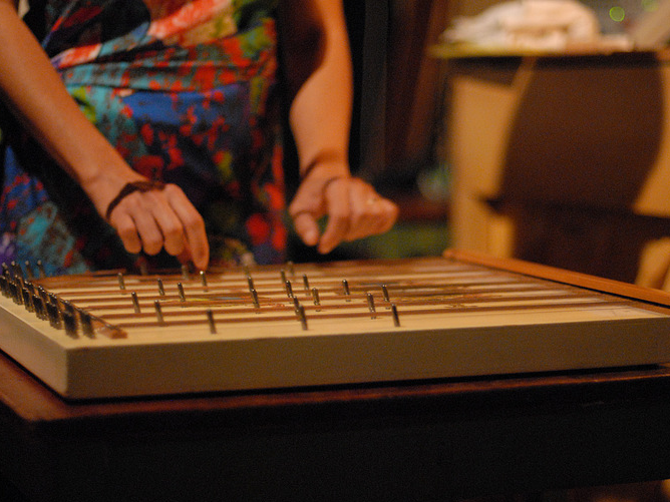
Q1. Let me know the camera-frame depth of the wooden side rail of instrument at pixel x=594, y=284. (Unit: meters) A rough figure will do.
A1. ~1.00 m

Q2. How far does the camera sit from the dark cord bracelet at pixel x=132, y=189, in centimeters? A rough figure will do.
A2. ~105 cm

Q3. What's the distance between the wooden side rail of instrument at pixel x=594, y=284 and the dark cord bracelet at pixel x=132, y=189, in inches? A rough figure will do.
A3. ~15 in

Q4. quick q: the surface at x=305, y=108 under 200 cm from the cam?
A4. yes

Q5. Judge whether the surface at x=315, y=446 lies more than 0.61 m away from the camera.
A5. yes

